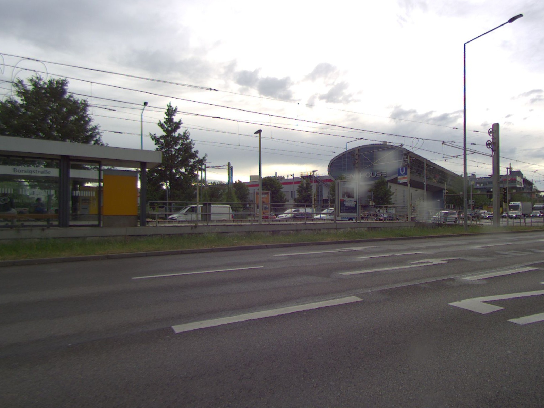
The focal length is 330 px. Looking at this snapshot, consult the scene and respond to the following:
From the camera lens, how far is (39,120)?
28.6 metres

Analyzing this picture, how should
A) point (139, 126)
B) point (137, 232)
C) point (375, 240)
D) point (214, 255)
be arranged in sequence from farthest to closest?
1. point (139, 126)
2. point (375, 240)
3. point (137, 232)
4. point (214, 255)

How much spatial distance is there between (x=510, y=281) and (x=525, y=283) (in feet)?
0.82

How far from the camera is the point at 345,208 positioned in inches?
680

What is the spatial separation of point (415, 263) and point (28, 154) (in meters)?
12.5

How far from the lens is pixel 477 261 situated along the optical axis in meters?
8.59

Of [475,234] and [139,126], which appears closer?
[475,234]

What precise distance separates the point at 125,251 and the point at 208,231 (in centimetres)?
364

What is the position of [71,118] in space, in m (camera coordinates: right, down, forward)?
(-18.18, -7.52, 31.90)

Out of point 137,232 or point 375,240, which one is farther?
point 375,240

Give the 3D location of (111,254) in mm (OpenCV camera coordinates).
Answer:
(-4464, 1373, 9699)

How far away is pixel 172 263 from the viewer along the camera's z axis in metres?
8.48

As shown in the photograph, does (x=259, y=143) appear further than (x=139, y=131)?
No

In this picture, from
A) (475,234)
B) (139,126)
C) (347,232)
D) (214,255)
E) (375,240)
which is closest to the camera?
(214,255)

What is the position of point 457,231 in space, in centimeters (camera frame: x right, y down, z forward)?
(1027, 145, 1787)

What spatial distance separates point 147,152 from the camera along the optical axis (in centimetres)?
1253

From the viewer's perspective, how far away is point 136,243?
10664mm

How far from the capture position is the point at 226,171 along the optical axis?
1927 inches

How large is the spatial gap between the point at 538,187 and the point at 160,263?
252ft

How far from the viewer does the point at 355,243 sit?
12.5m

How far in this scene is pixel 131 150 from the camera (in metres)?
12.3

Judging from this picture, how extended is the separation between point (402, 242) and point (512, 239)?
5191 millimetres

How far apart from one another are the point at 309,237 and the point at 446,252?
5101 millimetres
